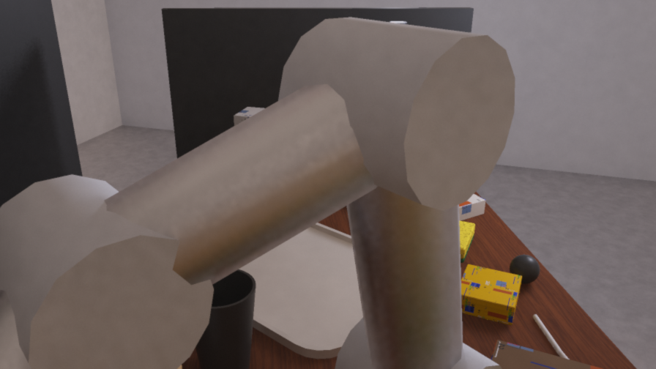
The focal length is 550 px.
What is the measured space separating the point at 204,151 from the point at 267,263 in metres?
0.531

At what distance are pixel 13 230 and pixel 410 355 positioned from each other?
0.250 meters

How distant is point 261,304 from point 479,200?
0.442 metres

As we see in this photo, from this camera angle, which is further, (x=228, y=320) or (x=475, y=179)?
(x=228, y=320)

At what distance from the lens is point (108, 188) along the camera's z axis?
32.5 cm

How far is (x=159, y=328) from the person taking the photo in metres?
0.280

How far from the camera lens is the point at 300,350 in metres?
0.622

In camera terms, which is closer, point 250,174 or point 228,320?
point 250,174

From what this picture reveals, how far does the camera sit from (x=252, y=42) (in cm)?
104.5

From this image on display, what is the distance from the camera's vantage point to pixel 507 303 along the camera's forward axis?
0.673m

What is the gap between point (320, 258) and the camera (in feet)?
2.673

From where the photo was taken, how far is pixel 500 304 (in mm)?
672

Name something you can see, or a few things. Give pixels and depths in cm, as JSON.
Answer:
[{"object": "ball", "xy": [525, 268], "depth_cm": 74.2}, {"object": "cup", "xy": [229, 324], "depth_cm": 54.6}, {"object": "box", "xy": [490, 293], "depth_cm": 69.2}]

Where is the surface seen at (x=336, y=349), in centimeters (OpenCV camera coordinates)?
(0.9, 18.6, 61.8)

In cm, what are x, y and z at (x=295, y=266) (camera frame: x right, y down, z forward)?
(-4.7, 11.8, 79.5)

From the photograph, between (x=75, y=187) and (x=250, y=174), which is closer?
(x=250, y=174)

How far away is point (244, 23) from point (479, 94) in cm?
82.6

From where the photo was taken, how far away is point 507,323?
677 millimetres
